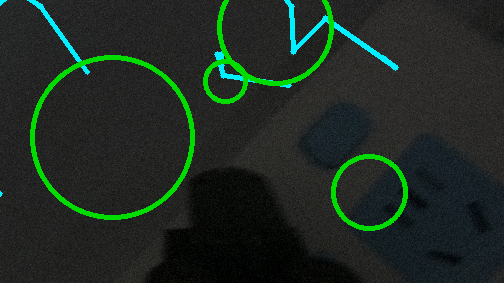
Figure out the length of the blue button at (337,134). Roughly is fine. 0.02 metres
